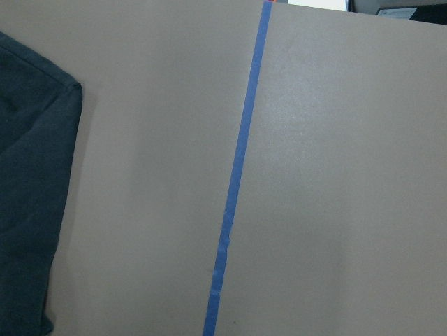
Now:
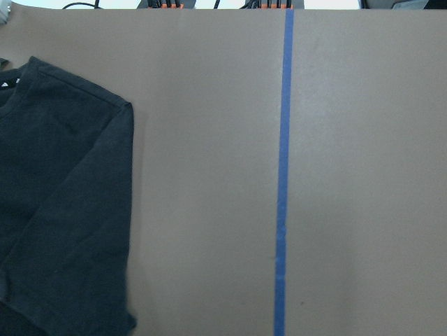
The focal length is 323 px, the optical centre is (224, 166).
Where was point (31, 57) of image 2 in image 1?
out of view
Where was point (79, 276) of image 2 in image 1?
out of view
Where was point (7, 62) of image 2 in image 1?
out of view
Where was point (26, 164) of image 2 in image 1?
out of view
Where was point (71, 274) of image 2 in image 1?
out of view
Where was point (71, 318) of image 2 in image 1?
out of view
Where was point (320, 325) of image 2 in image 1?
out of view
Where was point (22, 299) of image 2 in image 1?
out of view
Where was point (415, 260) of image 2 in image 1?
out of view
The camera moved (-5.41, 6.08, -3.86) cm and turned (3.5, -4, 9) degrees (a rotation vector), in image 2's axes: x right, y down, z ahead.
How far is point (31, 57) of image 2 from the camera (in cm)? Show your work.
Same point in image 1: out of view, so can't triangulate
Depth by eye ≈ 43.3 cm
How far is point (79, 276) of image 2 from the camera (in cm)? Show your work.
Same point in image 1: out of view, so can't triangulate
Depth by eye ≈ 33.2 cm
